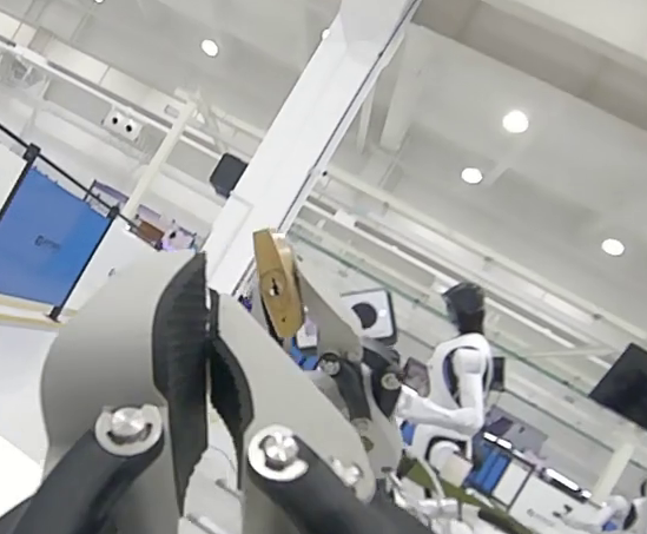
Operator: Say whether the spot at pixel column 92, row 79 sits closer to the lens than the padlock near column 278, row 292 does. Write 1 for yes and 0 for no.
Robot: 0
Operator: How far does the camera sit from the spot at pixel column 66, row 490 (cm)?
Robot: 7 centimeters.
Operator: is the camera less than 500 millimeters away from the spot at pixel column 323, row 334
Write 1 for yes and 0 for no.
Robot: 1
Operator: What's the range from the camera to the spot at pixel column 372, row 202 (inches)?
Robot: 251 inches.
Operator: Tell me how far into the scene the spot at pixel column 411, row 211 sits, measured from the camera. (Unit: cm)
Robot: 624 centimeters.
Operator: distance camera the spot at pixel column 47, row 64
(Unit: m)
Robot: 5.88 meters.
